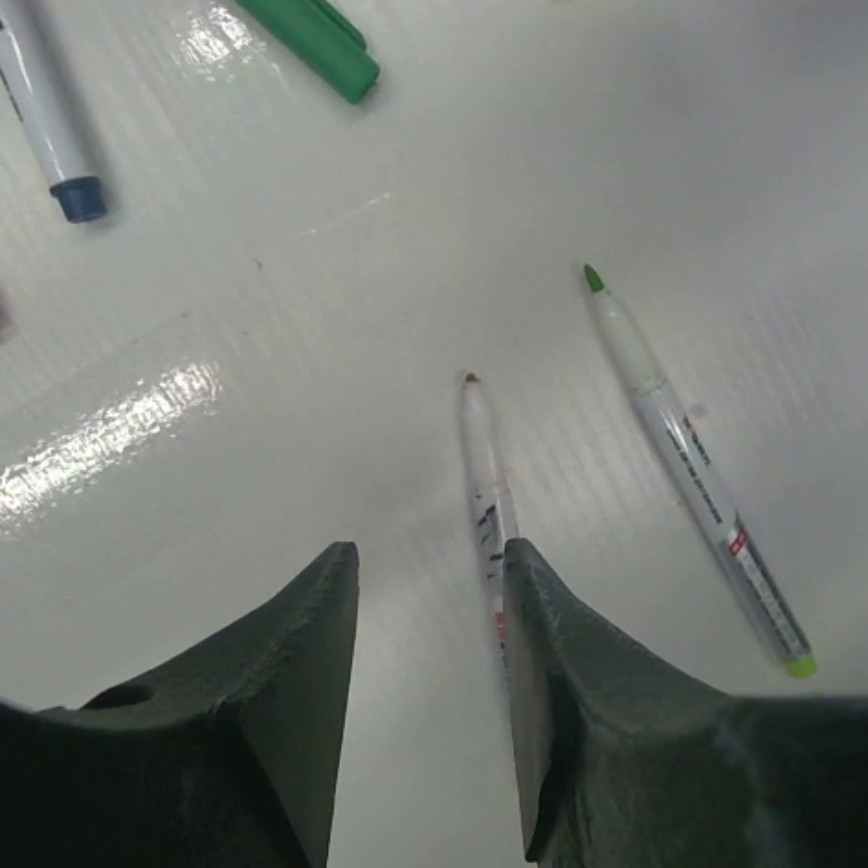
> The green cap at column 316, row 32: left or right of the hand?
Left
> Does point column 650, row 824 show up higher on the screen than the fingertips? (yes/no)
No
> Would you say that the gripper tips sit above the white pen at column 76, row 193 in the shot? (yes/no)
No
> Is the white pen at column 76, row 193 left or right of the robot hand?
Left
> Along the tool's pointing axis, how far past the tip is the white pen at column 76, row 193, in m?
Roughly 0.062 m
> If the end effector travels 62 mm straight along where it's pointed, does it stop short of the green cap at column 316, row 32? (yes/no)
Yes
